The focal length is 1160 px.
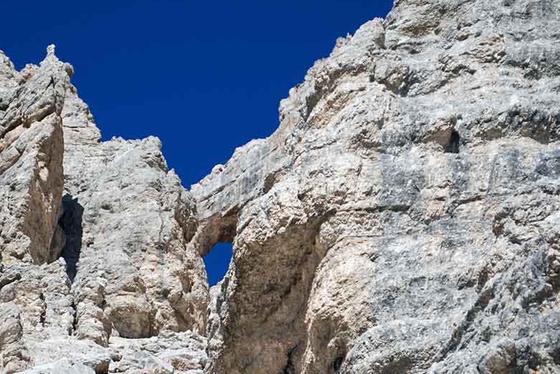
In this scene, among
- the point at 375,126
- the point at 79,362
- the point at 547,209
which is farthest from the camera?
the point at 79,362

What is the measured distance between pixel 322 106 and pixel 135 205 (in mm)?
31132

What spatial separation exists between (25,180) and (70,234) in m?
5.69

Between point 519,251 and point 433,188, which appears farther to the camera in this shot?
point 433,188

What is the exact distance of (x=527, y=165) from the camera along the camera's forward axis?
13.1 meters

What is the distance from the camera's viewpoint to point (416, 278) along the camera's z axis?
12414 millimetres

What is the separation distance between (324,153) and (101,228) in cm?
3238

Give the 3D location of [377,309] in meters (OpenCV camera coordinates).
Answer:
(1.03, 1.30, 12.28)

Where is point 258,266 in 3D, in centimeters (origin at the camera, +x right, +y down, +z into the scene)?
(-26, 96, 1398)

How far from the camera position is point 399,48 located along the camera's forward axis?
15.8 metres

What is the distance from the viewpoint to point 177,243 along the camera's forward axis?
44742 mm

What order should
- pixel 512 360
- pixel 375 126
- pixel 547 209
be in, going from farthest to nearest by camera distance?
pixel 375 126
pixel 547 209
pixel 512 360

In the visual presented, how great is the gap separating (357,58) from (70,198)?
110 feet

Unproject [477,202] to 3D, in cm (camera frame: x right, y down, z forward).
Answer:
(220, 17, 1303)

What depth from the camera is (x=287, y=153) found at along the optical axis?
53.5 feet

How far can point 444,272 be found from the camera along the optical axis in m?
12.4

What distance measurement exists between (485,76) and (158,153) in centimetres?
3643

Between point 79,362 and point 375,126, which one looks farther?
point 79,362

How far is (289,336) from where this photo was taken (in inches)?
546

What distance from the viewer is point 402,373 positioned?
11.7 m

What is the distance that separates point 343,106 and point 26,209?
25.9m

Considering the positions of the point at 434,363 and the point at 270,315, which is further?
the point at 270,315

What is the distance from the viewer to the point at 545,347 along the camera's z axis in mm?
9142
